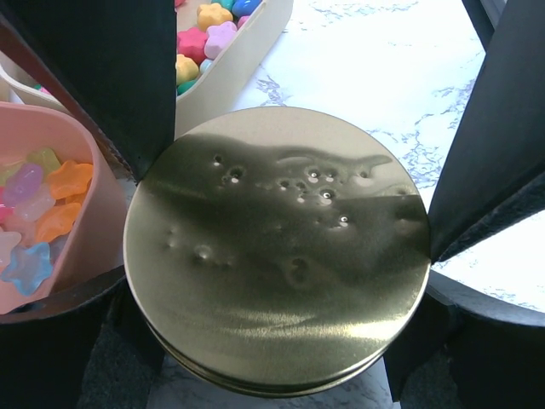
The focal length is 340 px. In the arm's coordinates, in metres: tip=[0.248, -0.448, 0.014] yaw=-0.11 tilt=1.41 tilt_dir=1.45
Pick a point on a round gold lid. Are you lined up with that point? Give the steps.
Round gold lid: at (277, 232)
Where the gripper would land if it went straight down: (273, 247)
Gap right in the image ≈ 0.000 m
Gap up in the image ≈ -0.022 m (measured parallel to the ground, though from here the point appears above the landing spot)
Image right, in the arm's axes = (cos(yaw), sin(yaw)) = (cos(-0.11), sin(-0.11)) = (0.994, -0.110)
Image up, in the arm's axes = (-sin(yaw), cos(yaw)) = (0.110, 0.994)
Move = gap right × image right + gap up × image up = 0.000 × (0.994, -0.110) + (-0.022) × (0.110, 0.994) = (-0.002, -0.022) m
Goal = tip + move = (0.248, -0.448) + (-0.002, -0.022) = (0.246, -0.470) m
Length of the move = √((-0.002)² + (-0.022)²) = 0.022 m
Lined up (within 0.02 m)? 0.022 ≥ 0.02, so no
